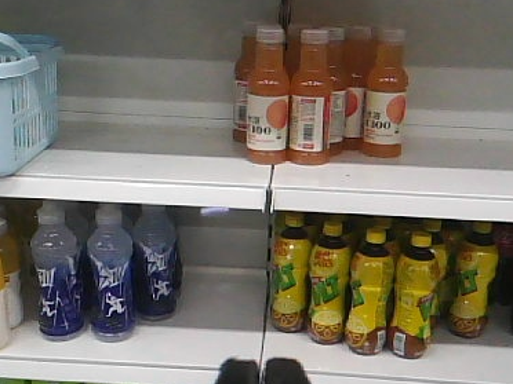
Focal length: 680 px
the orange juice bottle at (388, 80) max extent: 7.3 in
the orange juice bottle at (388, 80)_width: 2.1 in
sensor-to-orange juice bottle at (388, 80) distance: 38.6 in
